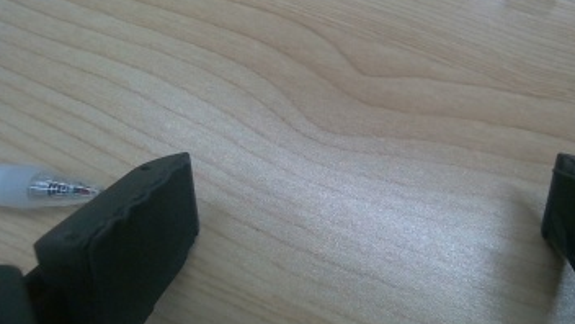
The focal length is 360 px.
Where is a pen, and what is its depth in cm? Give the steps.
Location: (28, 187)
Edges: (46, 169), (46, 205)
Span in pixels = 205 - 169 = 36 px
Actual span ≈ 1.0 cm
Depth = focal length · actual span / span in pixels = 360 · 1.0 / 36 = 10.0 cm
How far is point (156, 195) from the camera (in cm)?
6.8
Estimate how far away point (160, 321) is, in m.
0.09
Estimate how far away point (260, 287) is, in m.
0.09
